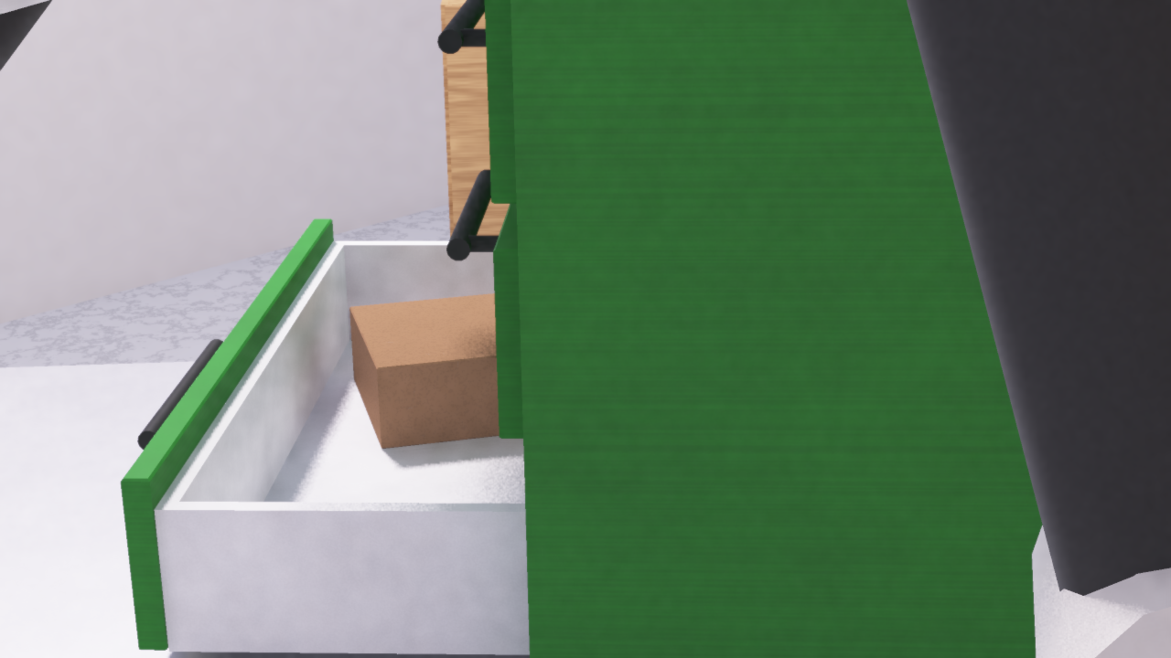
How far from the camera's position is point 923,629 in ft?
2.238

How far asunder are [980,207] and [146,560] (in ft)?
1.505

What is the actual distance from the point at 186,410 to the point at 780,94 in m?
0.313

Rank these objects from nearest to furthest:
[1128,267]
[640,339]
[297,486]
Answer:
[1128,267]
[640,339]
[297,486]

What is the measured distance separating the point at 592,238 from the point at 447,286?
1.480ft

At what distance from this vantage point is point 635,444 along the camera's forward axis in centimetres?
66.3

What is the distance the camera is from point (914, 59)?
0.611 metres

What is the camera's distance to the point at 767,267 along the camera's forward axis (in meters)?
0.638

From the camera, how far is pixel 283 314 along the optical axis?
37.12 inches

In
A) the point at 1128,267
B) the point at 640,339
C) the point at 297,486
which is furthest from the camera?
the point at 297,486

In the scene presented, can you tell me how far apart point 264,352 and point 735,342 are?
32.4cm

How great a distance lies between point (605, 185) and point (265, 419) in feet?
0.999

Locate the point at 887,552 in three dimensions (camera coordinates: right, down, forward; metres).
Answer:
(0.116, 0.086, 0.672)

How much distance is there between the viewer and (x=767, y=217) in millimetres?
632

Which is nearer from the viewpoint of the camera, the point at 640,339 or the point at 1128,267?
the point at 1128,267

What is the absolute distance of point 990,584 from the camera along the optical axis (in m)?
0.675

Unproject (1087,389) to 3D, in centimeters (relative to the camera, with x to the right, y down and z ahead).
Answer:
(9.9, 1.2, 34.7)

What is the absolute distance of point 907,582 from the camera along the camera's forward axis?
2.218ft

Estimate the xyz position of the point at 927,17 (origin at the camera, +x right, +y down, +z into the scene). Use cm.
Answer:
(6.7, -6.1, 34.5)

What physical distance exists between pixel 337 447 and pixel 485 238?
0.180 metres

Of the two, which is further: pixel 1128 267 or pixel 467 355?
pixel 467 355

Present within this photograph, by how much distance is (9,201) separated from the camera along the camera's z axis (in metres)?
3.889

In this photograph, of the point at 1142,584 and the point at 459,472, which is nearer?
the point at 1142,584
